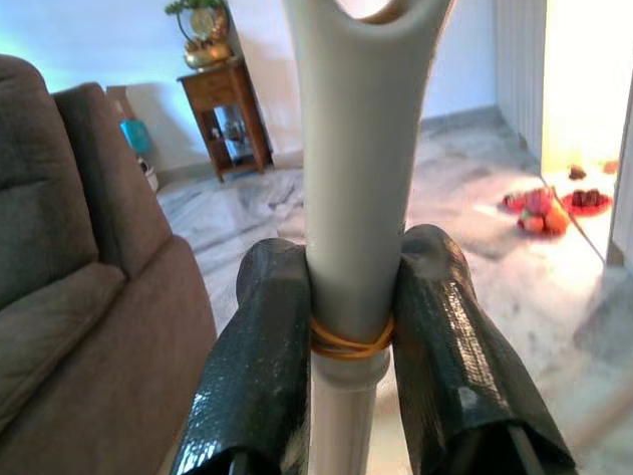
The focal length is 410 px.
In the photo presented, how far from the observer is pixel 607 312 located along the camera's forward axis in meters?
1.009

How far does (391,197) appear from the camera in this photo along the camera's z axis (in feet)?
0.238

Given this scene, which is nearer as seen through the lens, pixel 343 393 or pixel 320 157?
pixel 320 157

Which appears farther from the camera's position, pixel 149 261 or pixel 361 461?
pixel 149 261

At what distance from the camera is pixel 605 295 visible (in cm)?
105.7

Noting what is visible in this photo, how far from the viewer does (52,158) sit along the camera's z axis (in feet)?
2.384

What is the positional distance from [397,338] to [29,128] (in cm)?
84.1

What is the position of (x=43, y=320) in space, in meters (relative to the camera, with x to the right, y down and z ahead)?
(-0.465, 0.142, 0.696)

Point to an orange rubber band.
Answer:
(347,345)

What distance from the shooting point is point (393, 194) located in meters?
0.072

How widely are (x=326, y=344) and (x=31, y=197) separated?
32.11 inches

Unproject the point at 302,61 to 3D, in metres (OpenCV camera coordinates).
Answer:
(-0.002, -0.028, 0.064)

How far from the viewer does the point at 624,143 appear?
3.256ft

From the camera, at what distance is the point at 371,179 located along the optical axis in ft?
0.226

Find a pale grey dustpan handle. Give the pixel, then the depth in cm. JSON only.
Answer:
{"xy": [362, 148], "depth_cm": 6.6}

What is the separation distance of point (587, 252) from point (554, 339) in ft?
1.265

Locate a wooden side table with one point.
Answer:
(221, 111)

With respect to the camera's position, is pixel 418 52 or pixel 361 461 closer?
pixel 418 52

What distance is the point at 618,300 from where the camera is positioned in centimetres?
103.1
